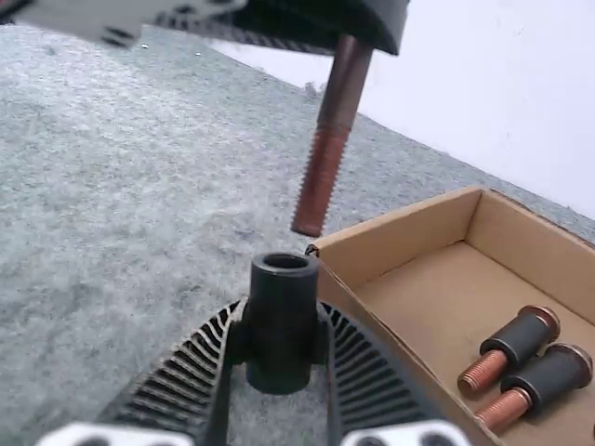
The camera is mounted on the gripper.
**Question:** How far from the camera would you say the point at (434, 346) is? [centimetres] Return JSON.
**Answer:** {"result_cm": 20.1}

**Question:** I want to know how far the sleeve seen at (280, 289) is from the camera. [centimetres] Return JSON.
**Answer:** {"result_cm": 10.8}

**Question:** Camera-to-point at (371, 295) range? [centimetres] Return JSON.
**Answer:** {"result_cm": 22.0}

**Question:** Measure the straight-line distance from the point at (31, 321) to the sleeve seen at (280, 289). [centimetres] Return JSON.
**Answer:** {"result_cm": 11.5}

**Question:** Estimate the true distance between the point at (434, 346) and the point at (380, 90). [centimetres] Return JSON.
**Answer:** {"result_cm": 33.8}

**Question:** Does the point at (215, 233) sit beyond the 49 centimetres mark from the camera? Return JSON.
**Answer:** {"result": false}

